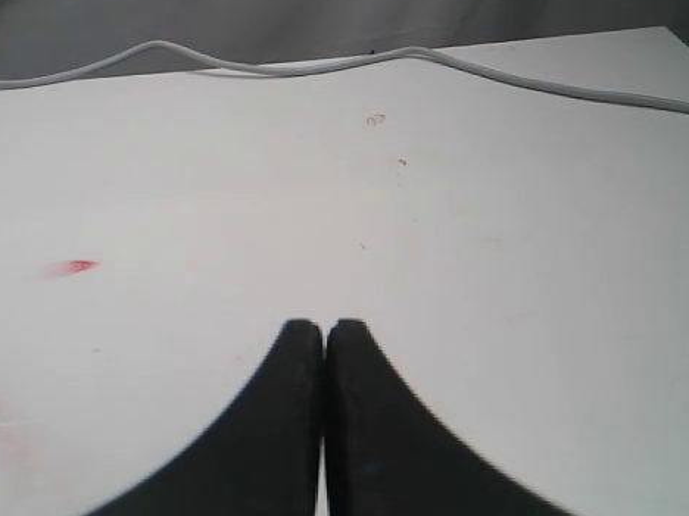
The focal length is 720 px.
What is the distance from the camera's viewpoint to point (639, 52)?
62.5cm

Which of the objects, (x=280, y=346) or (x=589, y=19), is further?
(x=589, y=19)

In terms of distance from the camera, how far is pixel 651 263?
0.410 metres

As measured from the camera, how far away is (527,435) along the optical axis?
326 mm

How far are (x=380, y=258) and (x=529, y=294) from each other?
8.6 cm

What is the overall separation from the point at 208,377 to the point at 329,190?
173 mm

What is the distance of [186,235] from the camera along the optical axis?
45.4cm

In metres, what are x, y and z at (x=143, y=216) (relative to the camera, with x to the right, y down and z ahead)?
(-0.133, -0.027, 0.474)

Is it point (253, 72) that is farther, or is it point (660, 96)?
point (253, 72)

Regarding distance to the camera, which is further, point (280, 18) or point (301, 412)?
point (280, 18)

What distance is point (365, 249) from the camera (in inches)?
17.06

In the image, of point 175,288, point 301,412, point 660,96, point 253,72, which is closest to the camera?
point 301,412

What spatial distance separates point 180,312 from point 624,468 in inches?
9.04

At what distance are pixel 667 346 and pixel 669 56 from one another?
0.348m

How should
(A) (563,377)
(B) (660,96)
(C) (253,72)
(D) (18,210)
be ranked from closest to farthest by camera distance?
1. (A) (563,377)
2. (D) (18,210)
3. (B) (660,96)
4. (C) (253,72)

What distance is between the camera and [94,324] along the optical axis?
0.396 meters

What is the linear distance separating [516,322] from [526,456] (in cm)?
8.1

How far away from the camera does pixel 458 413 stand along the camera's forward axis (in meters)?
0.337

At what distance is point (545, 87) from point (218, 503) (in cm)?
56.6

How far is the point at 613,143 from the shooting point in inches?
20.17

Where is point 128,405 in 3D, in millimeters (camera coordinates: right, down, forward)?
(-103, 70, 350)

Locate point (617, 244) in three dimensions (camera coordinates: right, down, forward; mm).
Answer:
(156, -8, 424)

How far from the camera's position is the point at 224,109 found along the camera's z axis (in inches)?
23.25
